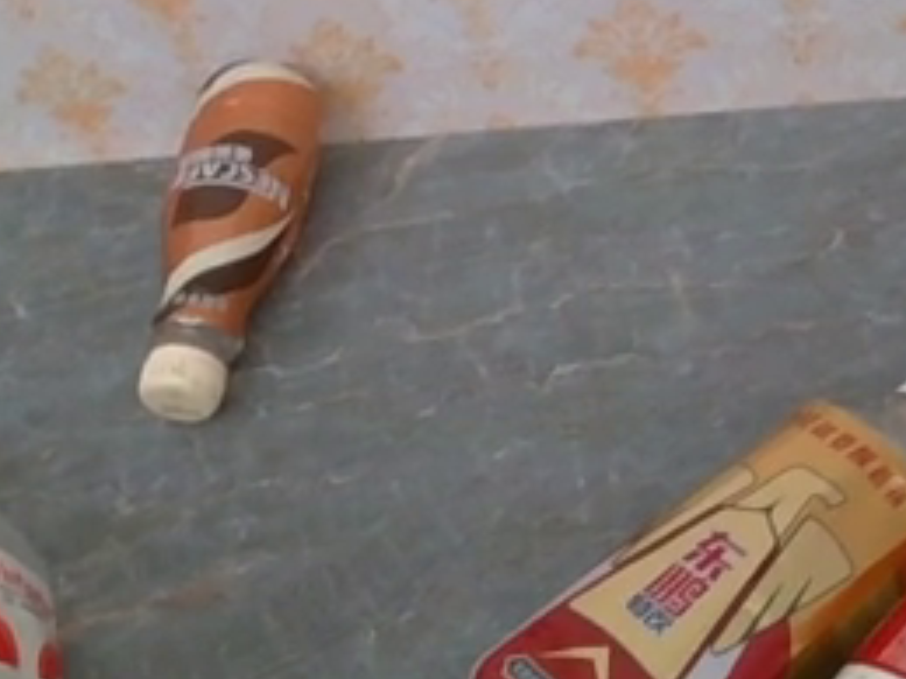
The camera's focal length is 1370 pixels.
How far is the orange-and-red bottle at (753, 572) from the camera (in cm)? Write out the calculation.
Actual size ≈ 6.2 cm
Edge pixels: (690, 497), (834, 670)
Size in the image = √((834 − 690)² + (670 − 497)²) = 225 px
Distance = focal length × actual size ÷ size in the image = 1370 × 6.2 ÷ 225 = 37.8 cm
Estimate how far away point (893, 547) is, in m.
0.39
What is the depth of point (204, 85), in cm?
61.6
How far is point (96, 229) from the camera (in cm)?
65.4
